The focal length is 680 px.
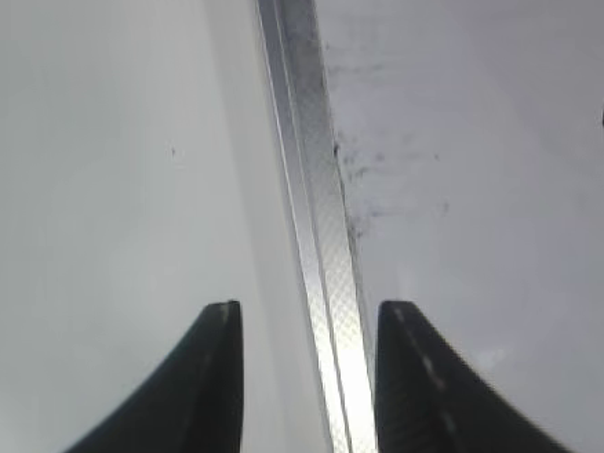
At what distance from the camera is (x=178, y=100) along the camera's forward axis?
212mm

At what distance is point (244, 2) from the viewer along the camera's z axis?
0.660 feet

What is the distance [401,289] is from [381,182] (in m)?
0.040

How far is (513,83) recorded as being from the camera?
209 millimetres

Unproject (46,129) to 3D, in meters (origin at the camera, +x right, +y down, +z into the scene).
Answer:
(-0.081, -0.031, 0.214)

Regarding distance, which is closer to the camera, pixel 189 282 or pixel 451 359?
pixel 451 359

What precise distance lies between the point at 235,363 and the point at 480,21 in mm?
140

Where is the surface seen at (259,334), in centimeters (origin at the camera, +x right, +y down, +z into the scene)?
(-1.5, 3.9, 24.8)

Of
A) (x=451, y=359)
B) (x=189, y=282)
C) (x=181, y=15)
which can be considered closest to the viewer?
(x=451, y=359)

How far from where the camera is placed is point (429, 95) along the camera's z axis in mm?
209

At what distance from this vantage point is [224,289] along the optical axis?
0.787 ft

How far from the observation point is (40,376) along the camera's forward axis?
249 millimetres

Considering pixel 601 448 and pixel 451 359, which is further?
pixel 601 448

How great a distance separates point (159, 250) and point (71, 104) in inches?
2.23

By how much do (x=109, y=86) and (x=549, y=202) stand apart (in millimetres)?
147

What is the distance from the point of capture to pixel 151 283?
23.7 cm

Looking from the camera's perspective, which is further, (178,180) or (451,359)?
(178,180)

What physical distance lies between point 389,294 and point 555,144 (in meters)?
0.074

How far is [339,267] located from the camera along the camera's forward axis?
232 millimetres

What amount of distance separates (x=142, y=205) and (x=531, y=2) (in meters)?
0.138

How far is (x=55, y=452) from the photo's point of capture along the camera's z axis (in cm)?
26.3

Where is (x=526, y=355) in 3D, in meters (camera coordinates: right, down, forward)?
(0.080, 0.045, 0.248)

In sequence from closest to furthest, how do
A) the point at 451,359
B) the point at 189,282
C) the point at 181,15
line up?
the point at 451,359
the point at 181,15
the point at 189,282
